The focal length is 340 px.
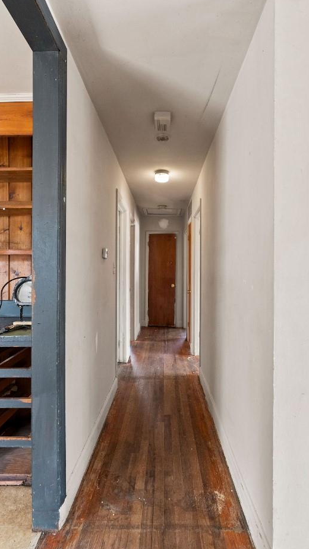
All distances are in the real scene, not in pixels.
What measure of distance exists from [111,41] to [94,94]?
0.53 metres

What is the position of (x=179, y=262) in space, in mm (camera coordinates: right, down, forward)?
(540, -246, 7292)

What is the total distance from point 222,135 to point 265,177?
4.08 feet

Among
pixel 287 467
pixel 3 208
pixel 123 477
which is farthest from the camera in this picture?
pixel 3 208

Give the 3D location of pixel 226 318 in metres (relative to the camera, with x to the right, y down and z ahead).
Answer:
(0.48, 0.30, 2.27)

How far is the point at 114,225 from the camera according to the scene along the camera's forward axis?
3.33 meters

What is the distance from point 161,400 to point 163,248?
4.48 metres

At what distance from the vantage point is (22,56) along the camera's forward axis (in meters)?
1.84

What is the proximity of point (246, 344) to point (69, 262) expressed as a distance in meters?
1.01

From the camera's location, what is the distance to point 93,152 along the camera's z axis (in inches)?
93.5

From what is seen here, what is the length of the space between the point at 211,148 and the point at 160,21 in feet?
5.15

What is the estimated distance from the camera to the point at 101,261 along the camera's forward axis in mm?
2680

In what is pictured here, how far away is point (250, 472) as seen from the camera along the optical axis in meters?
1.62

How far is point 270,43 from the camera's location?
1381mm

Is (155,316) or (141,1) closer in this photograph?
(141,1)

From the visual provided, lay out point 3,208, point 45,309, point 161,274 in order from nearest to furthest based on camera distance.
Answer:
point 45,309
point 3,208
point 161,274

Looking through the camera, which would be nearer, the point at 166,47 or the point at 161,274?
the point at 166,47

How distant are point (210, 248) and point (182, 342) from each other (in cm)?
299

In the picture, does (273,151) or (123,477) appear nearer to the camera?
(273,151)

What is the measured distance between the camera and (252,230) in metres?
1.64

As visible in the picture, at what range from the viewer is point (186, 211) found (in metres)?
6.20

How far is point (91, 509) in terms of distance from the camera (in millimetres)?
1726

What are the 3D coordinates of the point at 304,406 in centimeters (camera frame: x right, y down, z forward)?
(58, 51, 130)
